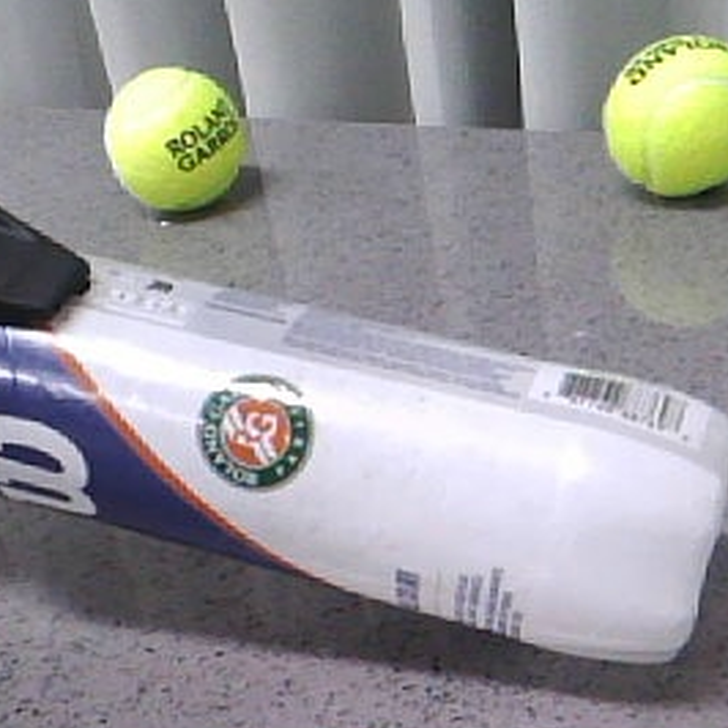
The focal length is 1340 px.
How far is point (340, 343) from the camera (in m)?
0.346
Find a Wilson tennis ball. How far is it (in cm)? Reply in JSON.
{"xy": [173, 127], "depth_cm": 63.5}
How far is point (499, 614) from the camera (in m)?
0.325
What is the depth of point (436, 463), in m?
0.316
